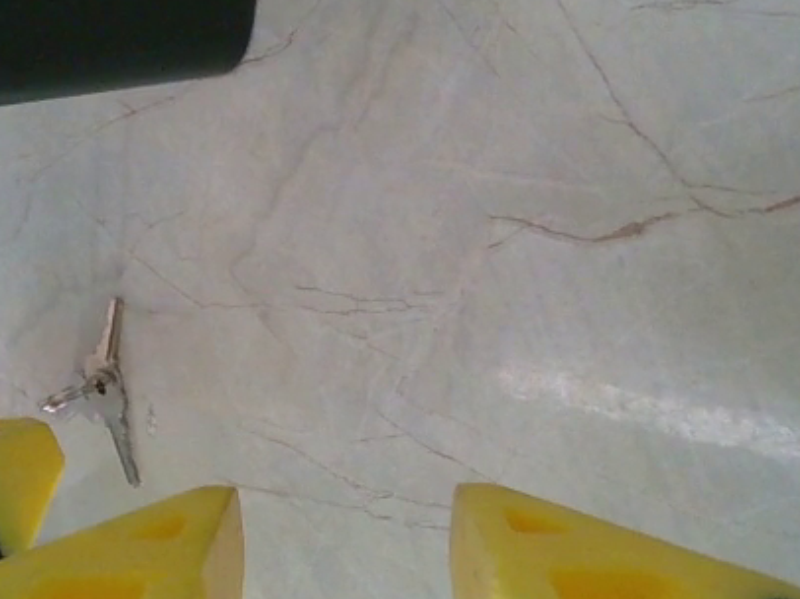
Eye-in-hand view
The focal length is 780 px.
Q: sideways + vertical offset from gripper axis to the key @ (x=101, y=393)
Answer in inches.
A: left 2.9 in, down 3.1 in
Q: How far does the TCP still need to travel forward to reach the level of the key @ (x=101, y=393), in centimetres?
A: approx. 12.8 cm
